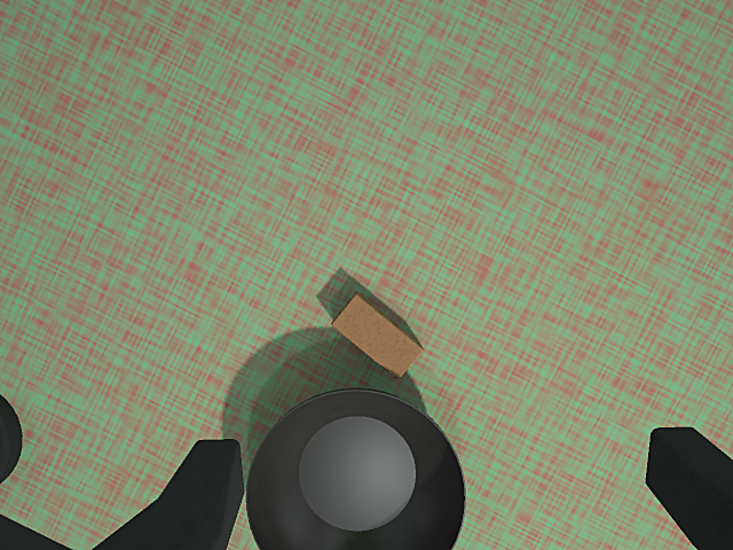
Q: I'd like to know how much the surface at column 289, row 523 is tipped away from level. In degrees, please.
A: Roughly 44 deg.
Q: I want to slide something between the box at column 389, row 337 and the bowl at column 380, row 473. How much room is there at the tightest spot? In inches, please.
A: Roughly 0.5 inches.
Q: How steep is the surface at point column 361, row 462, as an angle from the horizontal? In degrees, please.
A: Roughly 0 deg.
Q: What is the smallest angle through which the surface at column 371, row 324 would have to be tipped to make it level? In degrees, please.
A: Roughly 0 deg.
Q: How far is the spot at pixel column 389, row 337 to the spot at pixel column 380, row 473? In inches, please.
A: Roughly 4.3 inches.
